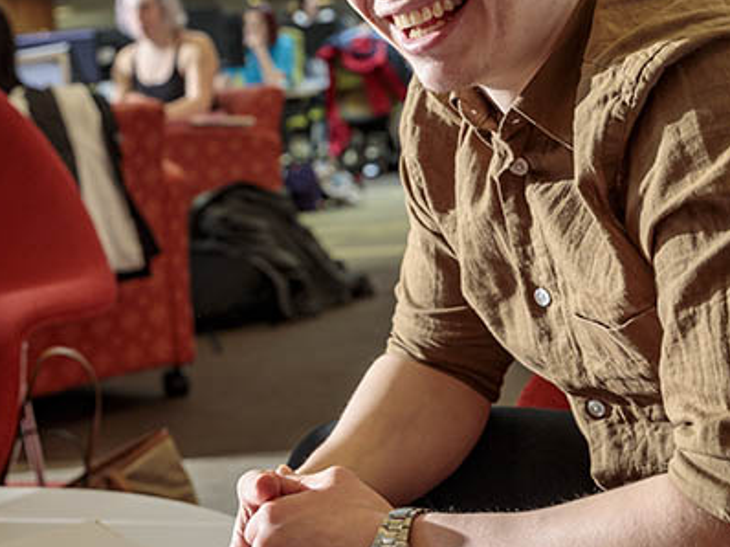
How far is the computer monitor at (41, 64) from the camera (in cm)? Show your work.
Endpoints: (17, 65), (72, 65)
True span ≈ 23.8 cm
Apparent span = 72 − 17 = 55 px
Focal length ≈ 1360 px
Depth = focal length × true span / apparent span = 1360 × 23.8 / 55 = 588.5 cm
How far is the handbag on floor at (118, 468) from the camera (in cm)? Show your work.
Endpoints: (20, 444), (176, 444)
True span ≈ 24.3 cm
Apparent span = 176 − 20 = 156 px
Depth = focal length × true span / apparent span = 1360 × 24.3 / 156 = 211.8 cm
